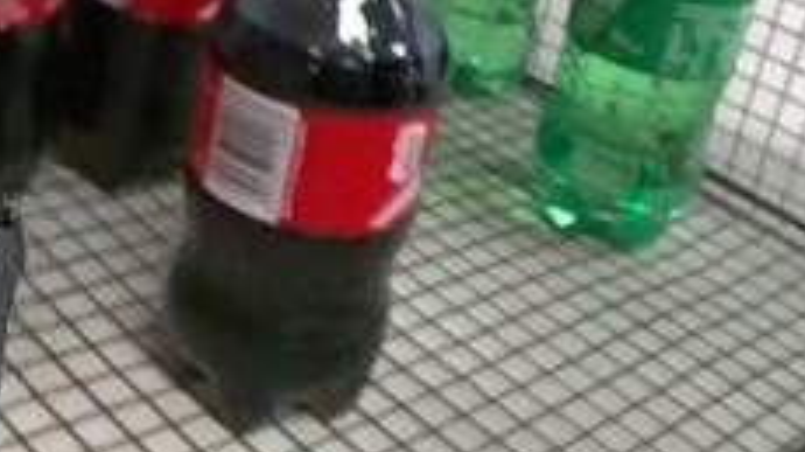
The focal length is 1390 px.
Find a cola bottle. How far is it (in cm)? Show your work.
Pixel: (323, 75)
Edge pixels: (197, 103), (429, 152)
Span in the image = sqrt((429 - 197)**2 + (152 - 103)**2) = 237 px
Actual span ~ 5.8 cm
Depth = focal length * actual span / span in the image = 1390 * 5.8 / 237 = 34.0 cm
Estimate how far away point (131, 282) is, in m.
0.409
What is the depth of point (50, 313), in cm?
38.7
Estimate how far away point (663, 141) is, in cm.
46.6
